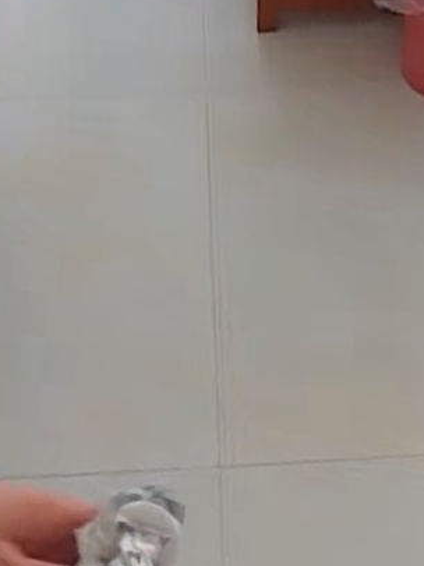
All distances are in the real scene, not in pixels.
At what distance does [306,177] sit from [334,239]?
0.189 meters

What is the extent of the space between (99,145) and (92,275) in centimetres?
25.6

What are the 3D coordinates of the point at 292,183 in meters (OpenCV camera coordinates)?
(0.199, -0.248, 2.077)

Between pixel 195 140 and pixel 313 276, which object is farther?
pixel 313 276

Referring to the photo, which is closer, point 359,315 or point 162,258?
point 162,258

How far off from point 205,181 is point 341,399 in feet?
1.690

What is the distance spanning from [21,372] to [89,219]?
32.4 centimetres

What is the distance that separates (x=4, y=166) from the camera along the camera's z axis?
5.436ft

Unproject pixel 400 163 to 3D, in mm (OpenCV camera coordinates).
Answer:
(427, -270, 1884)

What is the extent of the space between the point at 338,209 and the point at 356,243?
102mm

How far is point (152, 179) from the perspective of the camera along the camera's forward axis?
164.5cm

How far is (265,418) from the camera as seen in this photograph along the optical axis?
1617 mm

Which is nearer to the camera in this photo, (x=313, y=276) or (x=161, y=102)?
(x=161, y=102)

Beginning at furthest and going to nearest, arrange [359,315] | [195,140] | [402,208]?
[359,315] → [402,208] → [195,140]

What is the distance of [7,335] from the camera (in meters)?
1.636

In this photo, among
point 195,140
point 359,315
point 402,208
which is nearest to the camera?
point 195,140

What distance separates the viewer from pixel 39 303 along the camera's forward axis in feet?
5.421

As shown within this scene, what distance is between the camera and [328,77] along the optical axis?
180.7 cm

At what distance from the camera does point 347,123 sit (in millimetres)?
1867

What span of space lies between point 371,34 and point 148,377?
0.807 m

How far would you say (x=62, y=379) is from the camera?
1.642 metres

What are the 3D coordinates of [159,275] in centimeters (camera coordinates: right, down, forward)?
(-10.2, -1.5, 165.0)

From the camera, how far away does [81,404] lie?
5.383 ft
